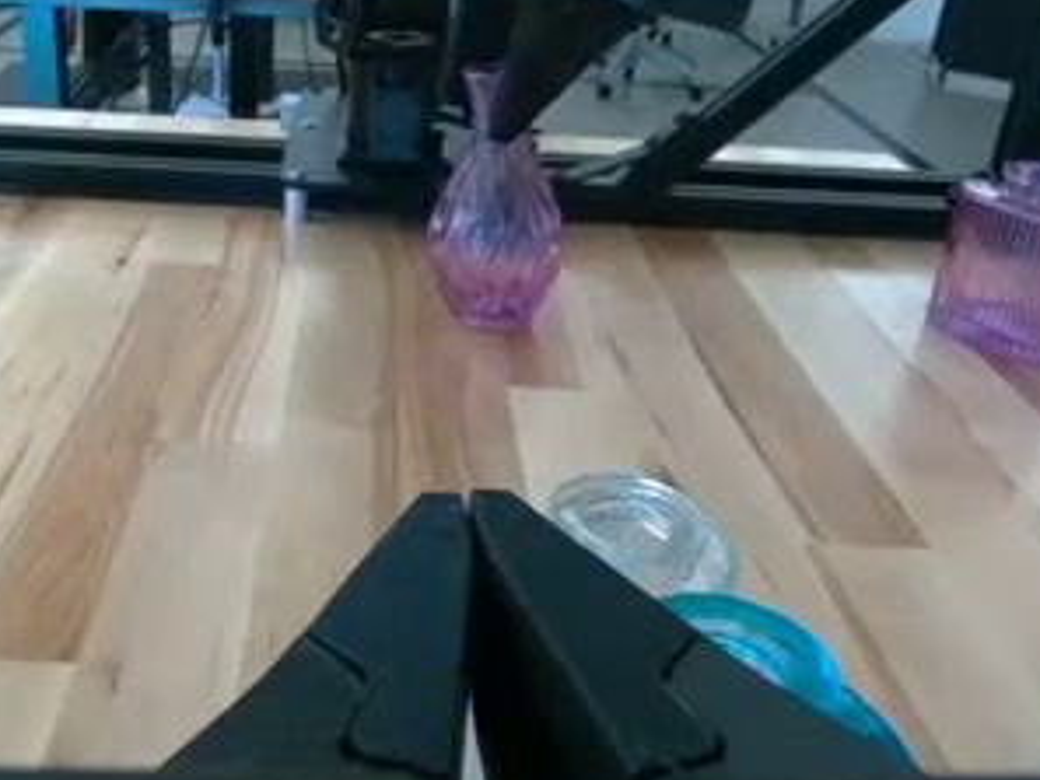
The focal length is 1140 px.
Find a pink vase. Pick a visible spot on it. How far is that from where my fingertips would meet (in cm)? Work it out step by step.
Where the fingertips would meet: pixel (476, 547), depth ≈ 11.0 cm
Pink vase: pixel (491, 232), depth ≈ 50.8 cm
Forward = object depth − fingertip depth = 50.8 − 11.0 = 39.8 cm
Right of the fingertips ≈ 4.4 cm
Down from the fingertips ≈ -7.1 cm
Straight-line distance = √(forward² + right² + down²) = √(39.8² + 4.4² + (-7.1)²) = 40.7 cm
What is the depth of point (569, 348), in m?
0.503
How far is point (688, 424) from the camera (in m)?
0.445
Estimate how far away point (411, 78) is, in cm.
62.2
